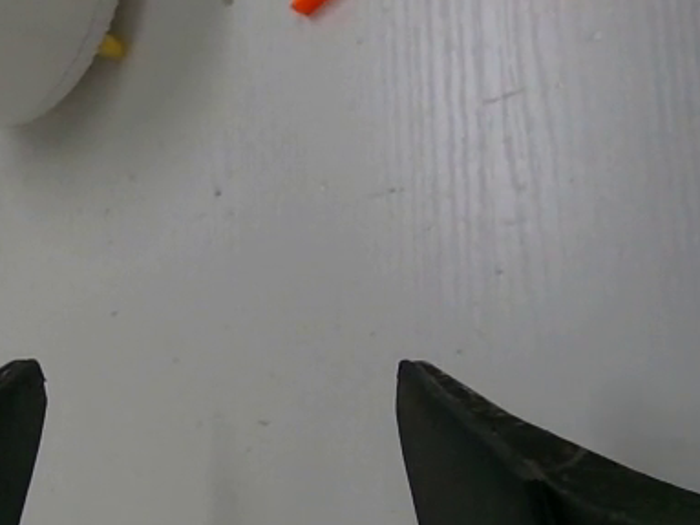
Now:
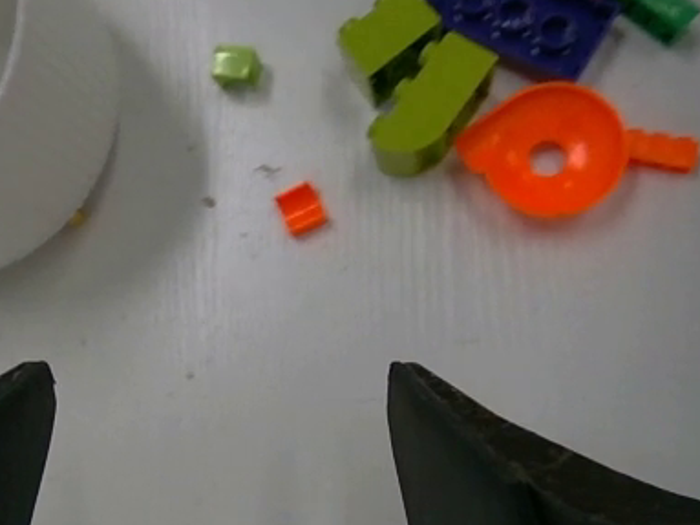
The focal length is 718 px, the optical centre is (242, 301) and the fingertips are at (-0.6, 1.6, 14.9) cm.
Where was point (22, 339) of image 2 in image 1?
[87, 183]
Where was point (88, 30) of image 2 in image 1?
out of view
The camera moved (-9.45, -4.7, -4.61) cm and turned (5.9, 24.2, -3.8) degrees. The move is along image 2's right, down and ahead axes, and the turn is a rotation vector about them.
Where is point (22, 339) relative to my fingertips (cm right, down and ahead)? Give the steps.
Same point in image 1: (87, 183)
Lens distortion: small
Without the rotation = (87, 183) rotated by (-5.9, -24.2, 3.8) degrees = (-273, 219)
Disparity in x = -273 - 22 = -295 px
Pixels from centre = -273 - 242 = -515 px
Depth = (focal length · move right - pixels from centre · move ahead) / disparity = (718 · (-9.45) - (-515) · (-4.61)) / (-295) = (-6785.1 - 2374.15) / (-295) = -9159.25 / (-295) = 31.0 cm
Right of the camera = (x - centre x) · depth / focal length = (22 - 242) · 31.0 / 718 = -9.5 cm
Down from the camera = (y - centre y) · depth / focal length = (339 - 301) · 31.0 / 718 = 1.6 cm
From the fingertips = (right, down, depth) - fingertips = (-9.5, 1.6, 31.0) - (-0.6, 1.6, 14.9) = (-8.9, 0.0, 16.1) cm
Between the fingers? no
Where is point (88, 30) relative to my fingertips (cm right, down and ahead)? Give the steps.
Same point in image 1: out of view, so can't triangulate
Depth by eye ≈ 25.0 cm
Right of the camera = (x - centre x) · depth / focal length = (88 - 242) · 25.0 / 718 = -5.4 cm
Down from the camera = (y - centre y) · depth / focal length = (30 - 301) · 25.0 / 718 = -9.4 cm
From the fingertips = (right, down, depth) - fingertips = (-5.4, -9.4, 25.0) - (-0.6, 1.6, 14.9) = (-4.8, -11.0, 10.1) cm
Between the fingers? no
